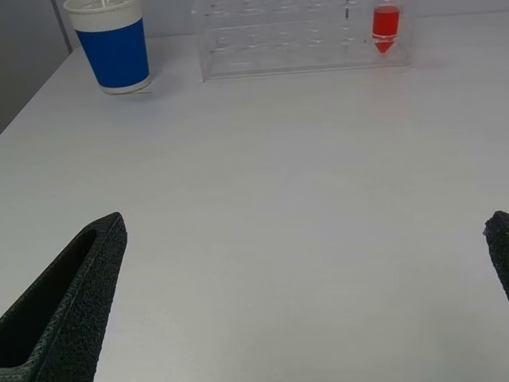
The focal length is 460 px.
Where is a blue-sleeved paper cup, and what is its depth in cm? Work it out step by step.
Pixel: (107, 18)
Endpoints: (81, 45), (144, 38)
Size in pixels = √((144 - 81)² + (45 - 38)²) = 63 px
Real size ≈ 6.6 cm
Distance from the camera = focal length × real size / size in pixels = 460 × 6.6 / 63 = 48.2 cm
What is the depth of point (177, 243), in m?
0.319
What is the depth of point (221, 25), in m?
0.599
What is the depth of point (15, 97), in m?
0.786
